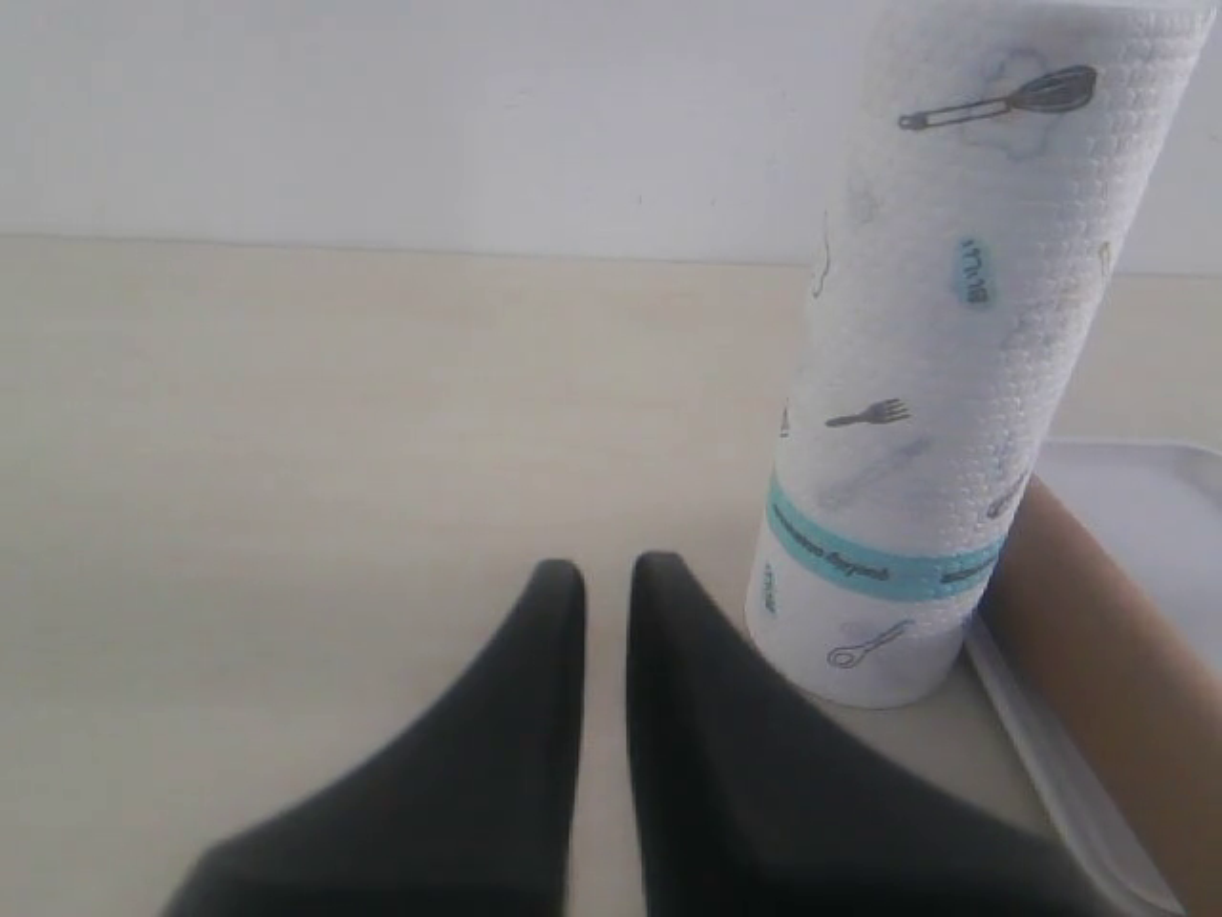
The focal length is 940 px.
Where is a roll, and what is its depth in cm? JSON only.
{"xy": [953, 346], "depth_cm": 25.9}
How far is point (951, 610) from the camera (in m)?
0.321
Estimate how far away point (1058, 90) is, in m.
0.220
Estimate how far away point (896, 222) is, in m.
0.251
